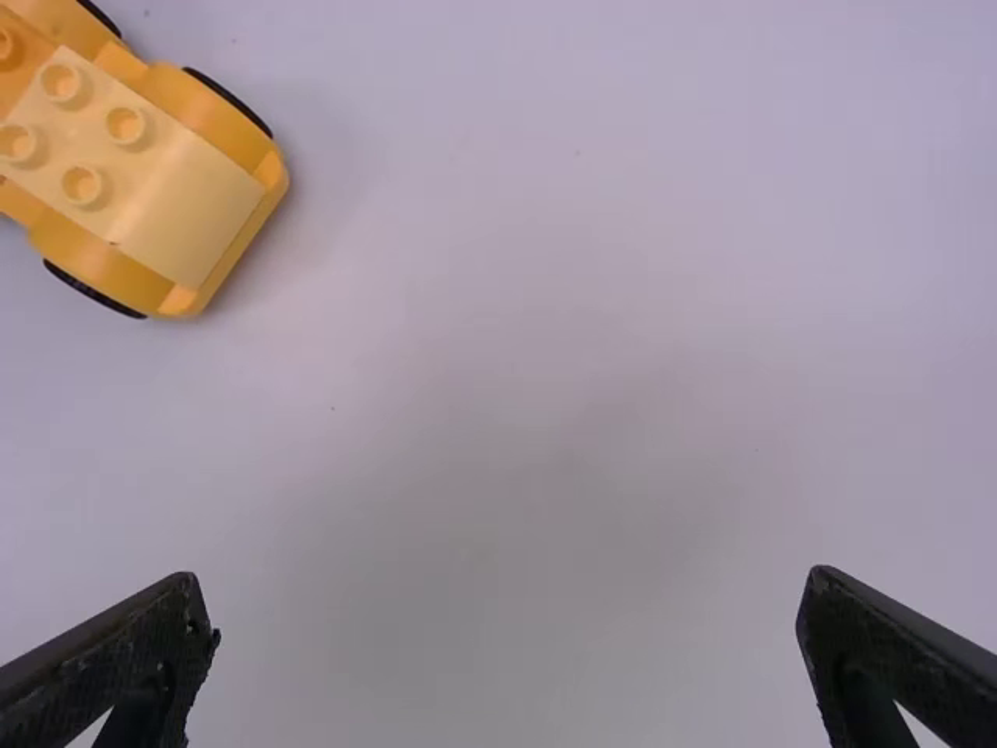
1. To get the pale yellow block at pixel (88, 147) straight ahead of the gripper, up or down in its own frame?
up
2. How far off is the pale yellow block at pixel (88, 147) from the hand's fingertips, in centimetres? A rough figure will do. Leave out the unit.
13
